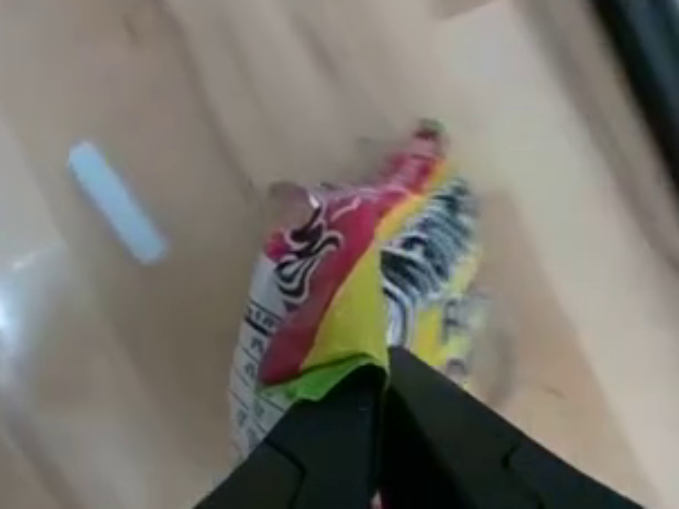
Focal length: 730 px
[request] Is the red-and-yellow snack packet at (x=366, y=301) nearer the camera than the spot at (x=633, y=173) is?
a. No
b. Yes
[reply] b.
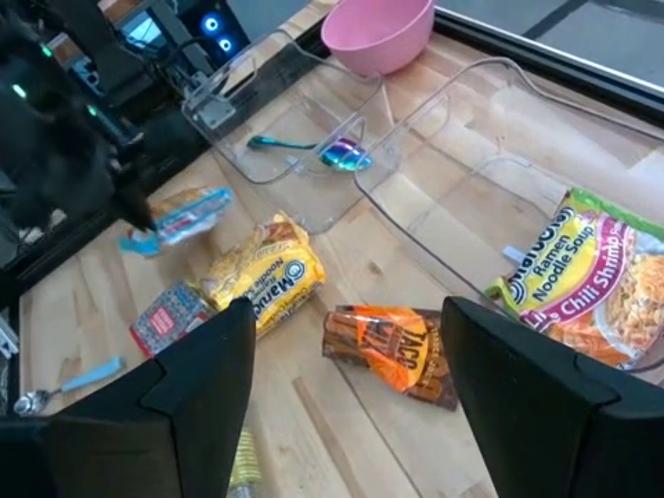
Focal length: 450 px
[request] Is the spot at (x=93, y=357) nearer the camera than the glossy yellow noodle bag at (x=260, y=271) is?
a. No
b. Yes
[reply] a.
